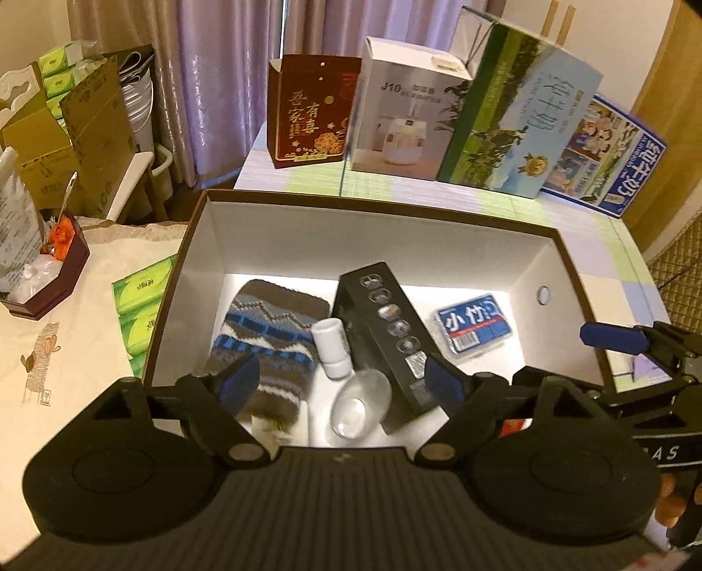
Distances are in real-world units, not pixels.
1. Please estimate how far pixel 249,222 lies from pixel 365,94.
0.234 m
2. How far is pixel 478,234 located from pixel 270,515?
0.294 m
3. Is pixel 224,308 more distant from the camera than 0.6 m? True or false?
false
4. Tell me how far into the scene pixel 436,151 sits, measured from the camera.
0.438 m
5. Please report the distance between the lens and pixel 249,222.
0.272 m
6. What is the true 3D distance from pixel 436,151 to pixel 247,247?
0.307 m
7. i need the depth for pixel 247,247
0.299 m
8. How far does pixel 478,234 lie from the point of view of this shot?
0.288 m
